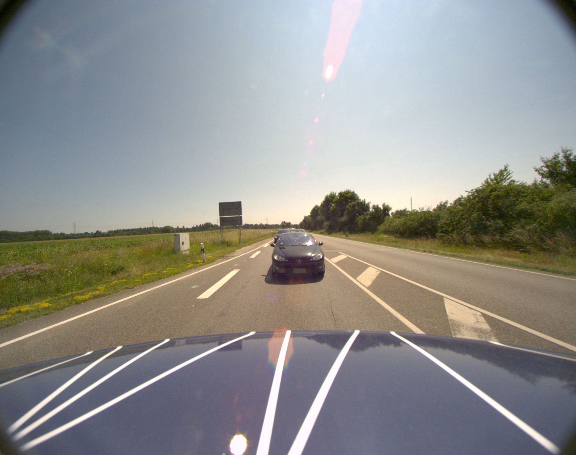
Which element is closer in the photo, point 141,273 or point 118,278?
point 118,278

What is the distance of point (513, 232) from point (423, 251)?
15.4ft

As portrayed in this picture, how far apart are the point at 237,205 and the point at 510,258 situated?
1918 centimetres

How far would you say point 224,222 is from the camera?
20.3 m

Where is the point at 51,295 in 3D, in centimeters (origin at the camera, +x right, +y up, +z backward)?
(-692, -191, -588)

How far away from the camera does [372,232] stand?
97.5 feet

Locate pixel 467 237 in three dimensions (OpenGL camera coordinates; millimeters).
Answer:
(11910, -514, -13534)

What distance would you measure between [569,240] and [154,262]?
19945 millimetres

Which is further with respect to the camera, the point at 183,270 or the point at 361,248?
the point at 361,248

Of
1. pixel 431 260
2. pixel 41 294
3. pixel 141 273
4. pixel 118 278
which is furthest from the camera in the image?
pixel 431 260

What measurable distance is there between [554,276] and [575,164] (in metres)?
13.6

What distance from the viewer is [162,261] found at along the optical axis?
10.6 m

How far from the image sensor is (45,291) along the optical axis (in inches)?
231

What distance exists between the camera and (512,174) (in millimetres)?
19887

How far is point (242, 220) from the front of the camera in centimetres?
2031

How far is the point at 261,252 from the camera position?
14431mm

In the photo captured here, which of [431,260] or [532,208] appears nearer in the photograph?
[431,260]

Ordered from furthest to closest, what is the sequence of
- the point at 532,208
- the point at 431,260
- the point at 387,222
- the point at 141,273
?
1. the point at 387,222
2. the point at 532,208
3. the point at 431,260
4. the point at 141,273

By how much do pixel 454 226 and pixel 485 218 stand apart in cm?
239

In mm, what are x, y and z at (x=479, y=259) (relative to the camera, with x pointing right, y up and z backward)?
(8566, -1337, -9120)

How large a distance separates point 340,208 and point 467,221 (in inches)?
1272

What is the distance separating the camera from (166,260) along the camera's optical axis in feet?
35.7

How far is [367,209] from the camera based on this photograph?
39089 millimetres
